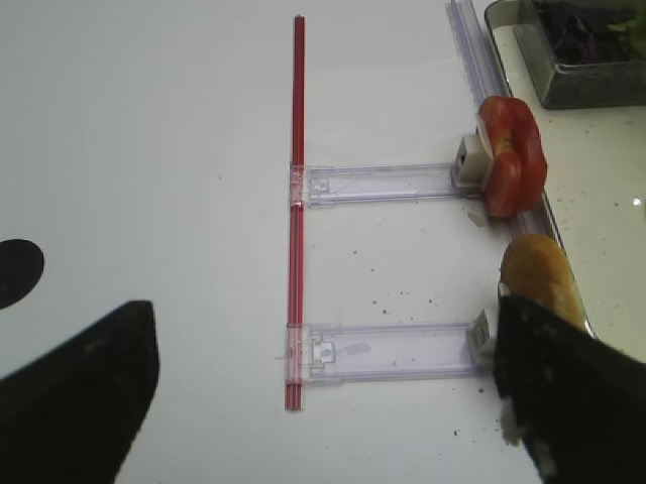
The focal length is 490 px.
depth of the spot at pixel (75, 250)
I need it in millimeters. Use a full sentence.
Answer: The camera's distance to the spot at pixel (75, 250) comes out to 370 millimeters.
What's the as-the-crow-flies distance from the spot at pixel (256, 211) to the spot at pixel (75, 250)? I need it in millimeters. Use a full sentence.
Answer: The real-world distance between the spot at pixel (256, 211) and the spot at pixel (75, 250) is approximately 136 millimeters.
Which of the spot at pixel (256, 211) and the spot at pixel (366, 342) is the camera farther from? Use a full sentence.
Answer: Of the two, the spot at pixel (256, 211) and the spot at pixel (366, 342), the farther is the spot at pixel (256, 211).
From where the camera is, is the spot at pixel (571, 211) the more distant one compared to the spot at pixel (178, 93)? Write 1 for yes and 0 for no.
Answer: 0
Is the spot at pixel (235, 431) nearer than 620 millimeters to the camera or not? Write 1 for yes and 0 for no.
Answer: 1
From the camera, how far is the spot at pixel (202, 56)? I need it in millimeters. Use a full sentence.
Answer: The picture puts the spot at pixel (202, 56) at a depth of 482 millimeters.
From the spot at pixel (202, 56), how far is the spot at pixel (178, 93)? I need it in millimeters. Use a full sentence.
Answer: As the crow flies, the spot at pixel (202, 56) to the spot at pixel (178, 93) is 51 millimeters.
